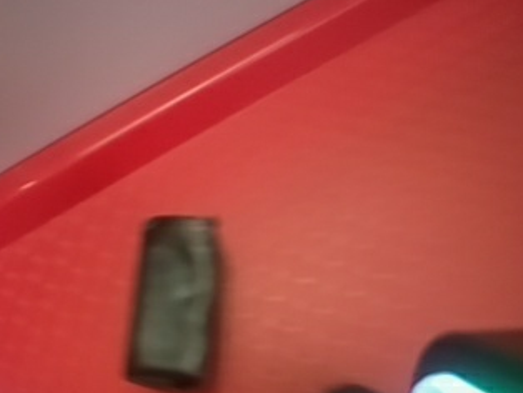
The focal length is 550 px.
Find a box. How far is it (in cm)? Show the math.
Position in the image: (175, 300)
Edges: (169, 390), (185, 216)
Size in the image = sqrt((185 - 169)^2 + (390 - 216)^2) = 175 px
Real size: about 4.9 cm
Depth = focal length * real size / size in the image = 550 * 4.9 / 175 = 15.4 cm
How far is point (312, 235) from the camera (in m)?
0.193
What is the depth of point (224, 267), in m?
0.194
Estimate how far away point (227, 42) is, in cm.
20.3
